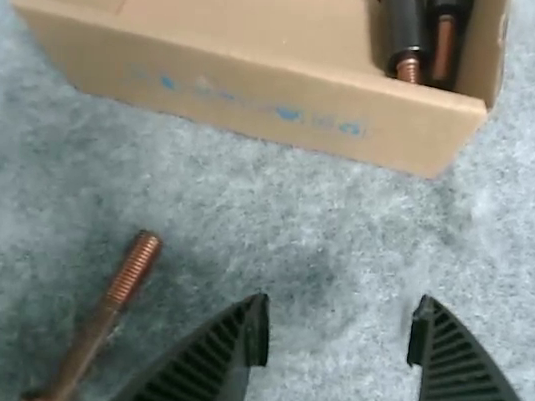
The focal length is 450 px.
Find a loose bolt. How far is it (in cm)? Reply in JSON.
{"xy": [95, 326], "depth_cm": 15.4}
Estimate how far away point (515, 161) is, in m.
0.184
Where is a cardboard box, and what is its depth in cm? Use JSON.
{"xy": [270, 82], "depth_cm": 14.5}
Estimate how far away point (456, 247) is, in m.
0.172
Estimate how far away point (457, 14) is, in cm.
19.1
